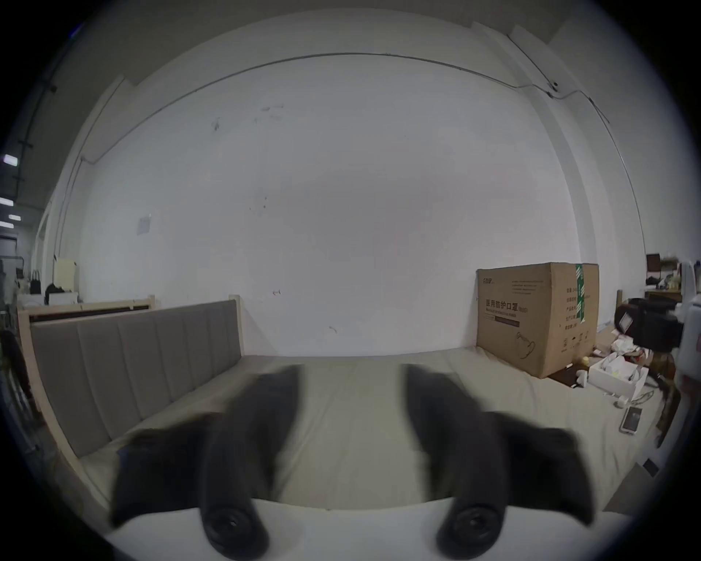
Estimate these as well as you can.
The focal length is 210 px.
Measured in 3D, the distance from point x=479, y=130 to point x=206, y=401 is 238.9 cm.
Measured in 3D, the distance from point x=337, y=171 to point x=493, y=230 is 111.1 cm.
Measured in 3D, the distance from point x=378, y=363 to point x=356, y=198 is 96.0 cm.
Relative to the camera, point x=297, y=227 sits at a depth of 119.7 cm.
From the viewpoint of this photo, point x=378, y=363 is 103.9 cm away.
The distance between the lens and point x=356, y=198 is 119.6 cm.
